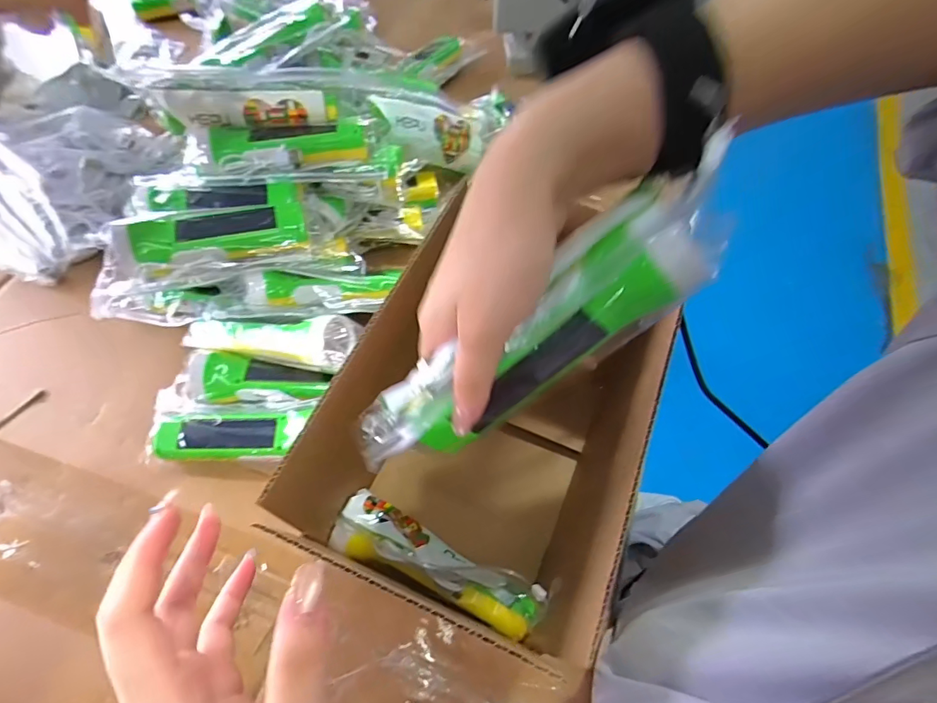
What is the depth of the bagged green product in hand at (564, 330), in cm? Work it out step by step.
Opposite edges: (364, 459), (713, 204)
True size ≈ 21.9 cm
Size in pixels = √((713 - 364)² + (459 - 204)²) = 432 px
Focal length ≈ 460 px
Distance = focal length · true size / size in pixels = 460 · 21.9 / 432 = 23.3 cm
